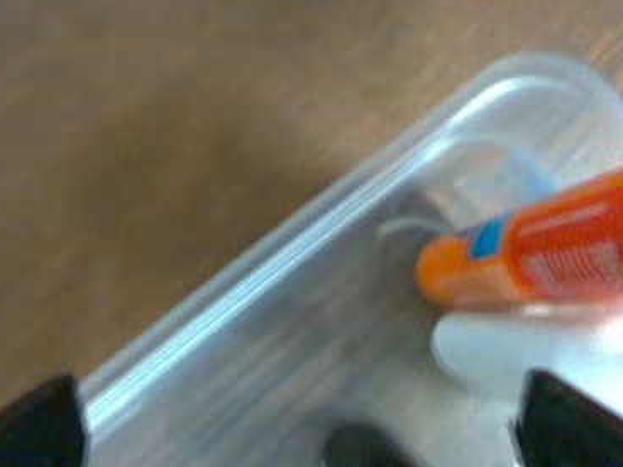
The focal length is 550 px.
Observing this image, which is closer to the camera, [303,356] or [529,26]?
[303,356]

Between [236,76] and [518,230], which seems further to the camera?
[236,76]

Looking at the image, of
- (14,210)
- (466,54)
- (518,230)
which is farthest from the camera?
(466,54)

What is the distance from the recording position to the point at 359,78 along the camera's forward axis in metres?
0.228

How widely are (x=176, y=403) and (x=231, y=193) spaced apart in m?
0.082

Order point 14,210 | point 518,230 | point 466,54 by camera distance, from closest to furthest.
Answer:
point 518,230
point 14,210
point 466,54

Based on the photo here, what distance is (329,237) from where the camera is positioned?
21.9cm

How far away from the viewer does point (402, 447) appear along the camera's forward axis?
0.212m

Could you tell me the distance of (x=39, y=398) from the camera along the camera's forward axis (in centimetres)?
8.3

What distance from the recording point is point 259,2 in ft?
0.752

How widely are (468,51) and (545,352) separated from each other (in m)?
0.144

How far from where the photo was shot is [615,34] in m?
0.240

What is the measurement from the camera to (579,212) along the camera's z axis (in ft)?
0.372

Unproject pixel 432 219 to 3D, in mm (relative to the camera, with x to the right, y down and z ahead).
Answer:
(49, -6, 224)

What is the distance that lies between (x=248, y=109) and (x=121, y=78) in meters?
0.053

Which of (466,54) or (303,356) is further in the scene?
(466,54)

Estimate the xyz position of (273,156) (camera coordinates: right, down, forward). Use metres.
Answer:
(-0.015, -0.031, 0.222)

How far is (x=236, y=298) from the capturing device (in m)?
0.214

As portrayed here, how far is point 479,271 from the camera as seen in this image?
0.525 feet

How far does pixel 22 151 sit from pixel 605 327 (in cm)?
20.8

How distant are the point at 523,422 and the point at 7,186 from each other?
0.657ft

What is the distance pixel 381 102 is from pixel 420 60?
2.6cm

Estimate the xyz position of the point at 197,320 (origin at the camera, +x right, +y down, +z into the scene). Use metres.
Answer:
(-0.044, 0.033, 0.212)
